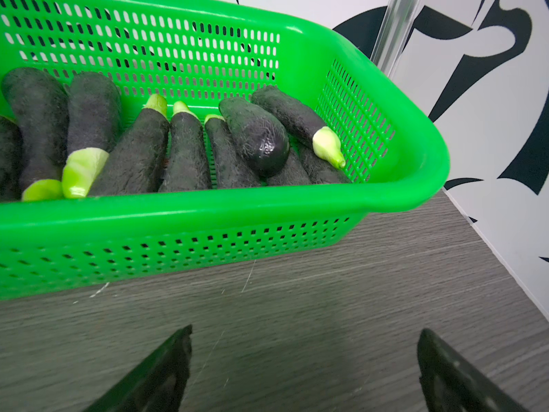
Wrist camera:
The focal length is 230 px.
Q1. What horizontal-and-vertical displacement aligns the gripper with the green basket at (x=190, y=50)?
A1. 121 mm left, then 117 mm up

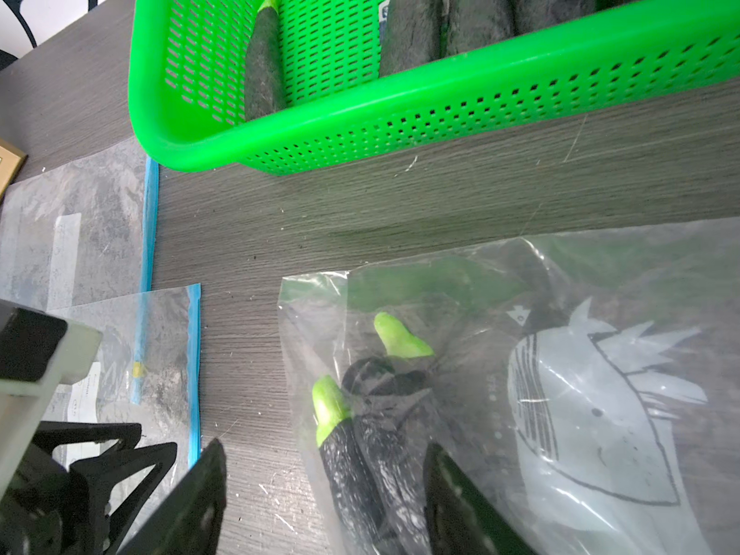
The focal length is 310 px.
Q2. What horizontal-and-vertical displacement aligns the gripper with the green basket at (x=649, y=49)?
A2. 101 mm right, then 105 mm up

